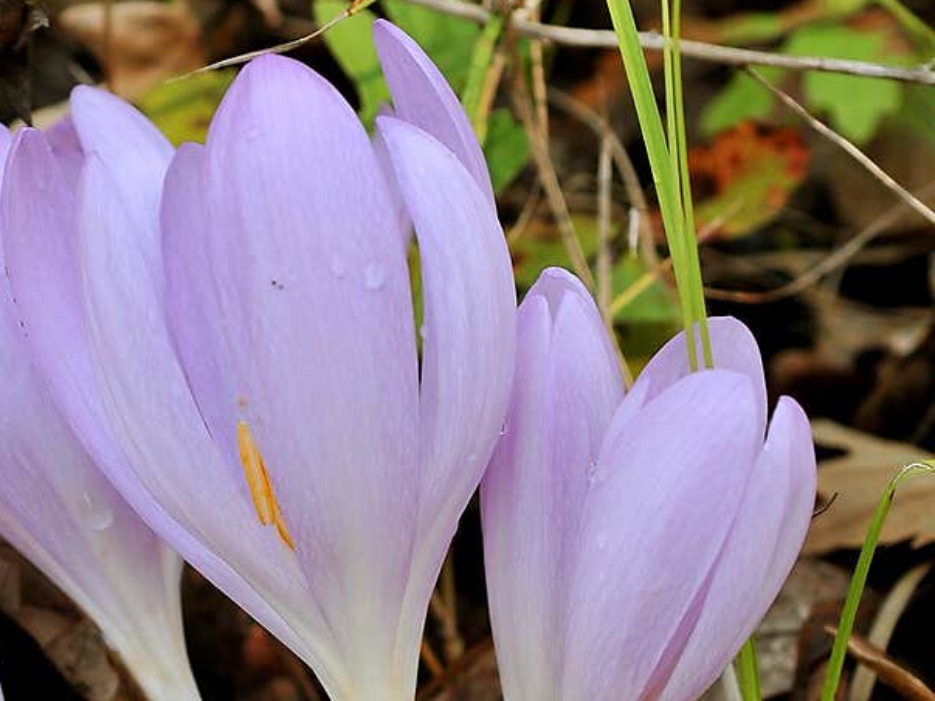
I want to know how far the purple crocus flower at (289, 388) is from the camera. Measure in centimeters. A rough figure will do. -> Roughly 21 centimeters.
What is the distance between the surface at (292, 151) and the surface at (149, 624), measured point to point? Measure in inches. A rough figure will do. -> approx 2 inches
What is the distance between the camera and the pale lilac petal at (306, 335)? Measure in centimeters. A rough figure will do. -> Depth: 21 centimeters.
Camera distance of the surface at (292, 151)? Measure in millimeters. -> 208 millimeters from the camera.
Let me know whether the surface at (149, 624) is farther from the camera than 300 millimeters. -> no
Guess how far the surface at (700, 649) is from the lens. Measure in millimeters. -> I'd estimate 218 millimeters.
